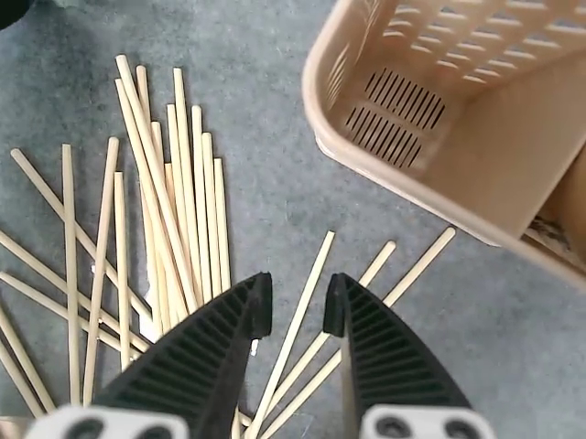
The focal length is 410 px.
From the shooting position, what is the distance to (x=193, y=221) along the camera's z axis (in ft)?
0.846

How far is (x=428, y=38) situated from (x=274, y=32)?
9.6 cm

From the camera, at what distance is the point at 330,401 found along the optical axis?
10.93 inches

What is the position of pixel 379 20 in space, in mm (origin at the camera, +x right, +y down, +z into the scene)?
(34, -87, 181)

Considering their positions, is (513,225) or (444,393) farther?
(513,225)

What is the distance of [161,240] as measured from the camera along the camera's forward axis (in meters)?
0.255

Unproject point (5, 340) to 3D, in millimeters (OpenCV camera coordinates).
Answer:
(-201, 82, 278)

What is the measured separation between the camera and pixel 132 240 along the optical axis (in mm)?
267

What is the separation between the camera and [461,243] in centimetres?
25.9

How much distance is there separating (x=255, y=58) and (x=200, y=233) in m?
0.112

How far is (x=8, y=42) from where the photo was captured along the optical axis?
9.92 inches

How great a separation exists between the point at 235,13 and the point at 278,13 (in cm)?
2.5

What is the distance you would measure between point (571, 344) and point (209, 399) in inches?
10.58

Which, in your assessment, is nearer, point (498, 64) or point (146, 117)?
point (498, 64)

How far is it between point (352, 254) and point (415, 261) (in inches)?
1.57

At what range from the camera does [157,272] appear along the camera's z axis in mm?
262

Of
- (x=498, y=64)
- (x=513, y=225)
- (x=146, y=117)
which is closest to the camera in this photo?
(x=513, y=225)

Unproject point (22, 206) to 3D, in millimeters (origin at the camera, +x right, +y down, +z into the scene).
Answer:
(-180, -9, 266)

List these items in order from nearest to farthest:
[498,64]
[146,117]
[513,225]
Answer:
[513,225], [498,64], [146,117]

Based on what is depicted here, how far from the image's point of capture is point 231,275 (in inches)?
10.55

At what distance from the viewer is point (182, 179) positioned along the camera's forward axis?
25.5 centimetres

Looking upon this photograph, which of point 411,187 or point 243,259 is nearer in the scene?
point 411,187

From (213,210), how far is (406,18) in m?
0.151
